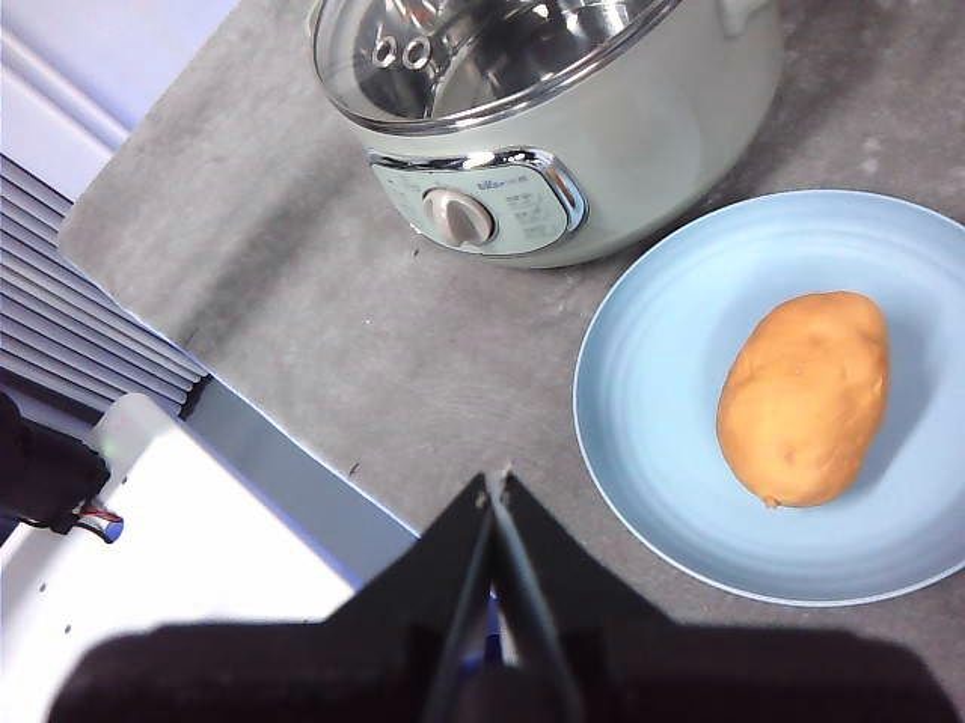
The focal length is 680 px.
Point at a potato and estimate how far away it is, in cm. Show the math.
Position in the image: (802, 395)
Opposite edges: (759, 497), (852, 293)
Span in pixels = √((852 - 759)² + (497 - 293)²) = 224 px
Real span ≈ 9.2 cm
Depth = focal length · real span / span in pixels = 680 · 9.2 / 224 = 27.9 cm
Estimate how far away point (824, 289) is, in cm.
33.6
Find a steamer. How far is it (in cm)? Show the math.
Position in the image: (664, 136)
Opposite edges: (358, 134), (754, 134)
Span in pixels = 754 - 358 = 396 px
Real span ≈ 20.6 cm
Depth = focal length · real span / span in pixels = 680 · 20.6 / 396 = 35.4 cm
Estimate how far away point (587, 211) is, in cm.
34.3
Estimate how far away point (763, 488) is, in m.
0.273
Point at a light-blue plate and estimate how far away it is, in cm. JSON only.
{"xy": [649, 378], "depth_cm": 35.4}
